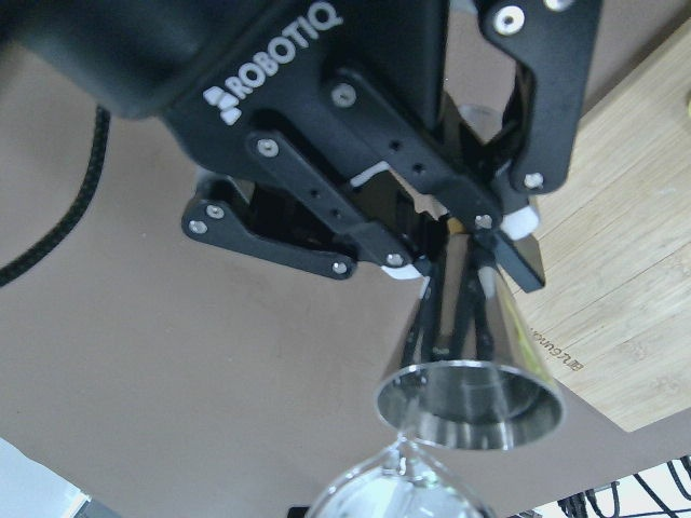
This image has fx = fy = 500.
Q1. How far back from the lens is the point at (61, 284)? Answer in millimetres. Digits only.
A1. 626

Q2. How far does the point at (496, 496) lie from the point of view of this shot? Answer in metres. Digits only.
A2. 0.594

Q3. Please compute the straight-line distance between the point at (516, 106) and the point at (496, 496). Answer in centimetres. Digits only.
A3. 57.7

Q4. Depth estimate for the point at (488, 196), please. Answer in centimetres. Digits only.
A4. 13.6

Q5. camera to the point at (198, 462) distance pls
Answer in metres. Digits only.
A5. 0.791

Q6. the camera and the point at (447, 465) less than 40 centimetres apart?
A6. No

